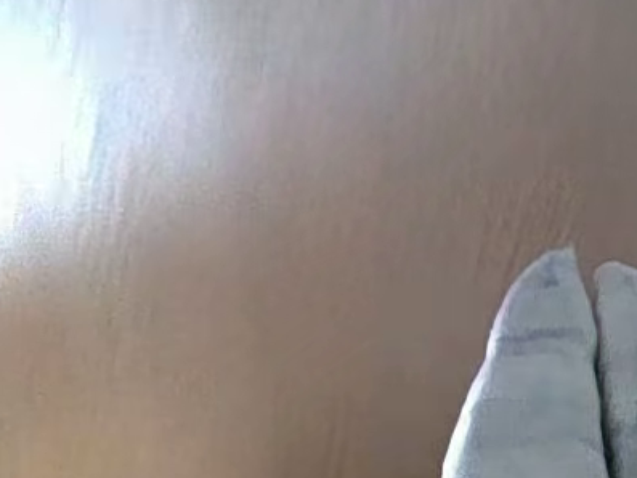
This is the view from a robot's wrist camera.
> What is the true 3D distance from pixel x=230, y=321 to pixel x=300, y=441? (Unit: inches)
3.9 in
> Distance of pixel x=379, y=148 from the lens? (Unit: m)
0.569 m
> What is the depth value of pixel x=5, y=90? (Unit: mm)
845 mm
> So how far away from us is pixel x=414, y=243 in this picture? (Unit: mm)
578 mm
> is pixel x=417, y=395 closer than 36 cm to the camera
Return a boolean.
False
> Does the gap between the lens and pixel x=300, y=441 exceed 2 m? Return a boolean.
False
